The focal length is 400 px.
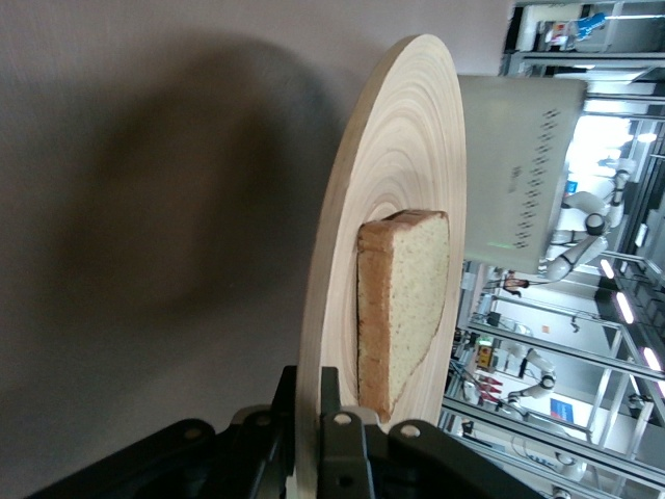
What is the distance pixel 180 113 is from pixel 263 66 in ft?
0.209

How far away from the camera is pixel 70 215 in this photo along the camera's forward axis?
137mm

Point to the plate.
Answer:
(391,156)

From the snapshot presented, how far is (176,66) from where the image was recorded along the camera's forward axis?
0.532 ft

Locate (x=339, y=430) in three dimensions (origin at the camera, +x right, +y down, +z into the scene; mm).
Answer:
(1, 50, 114)

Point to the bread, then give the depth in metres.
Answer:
(409, 291), 0.232 metres

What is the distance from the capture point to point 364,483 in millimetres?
86

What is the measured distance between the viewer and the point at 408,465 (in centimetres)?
10.3

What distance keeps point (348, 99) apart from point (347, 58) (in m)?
0.029

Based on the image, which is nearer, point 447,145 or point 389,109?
point 389,109

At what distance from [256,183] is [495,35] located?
2.999ft

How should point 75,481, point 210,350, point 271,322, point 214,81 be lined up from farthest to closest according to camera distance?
point 271,322
point 210,350
point 214,81
point 75,481

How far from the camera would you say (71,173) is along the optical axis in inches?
5.26

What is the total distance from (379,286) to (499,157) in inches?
14.46

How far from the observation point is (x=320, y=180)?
0.970 ft

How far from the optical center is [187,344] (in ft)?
0.664

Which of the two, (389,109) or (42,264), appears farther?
(389,109)

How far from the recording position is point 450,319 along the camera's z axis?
14.15 inches

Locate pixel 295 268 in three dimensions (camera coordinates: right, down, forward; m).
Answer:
(-0.029, 0.010, 0.288)
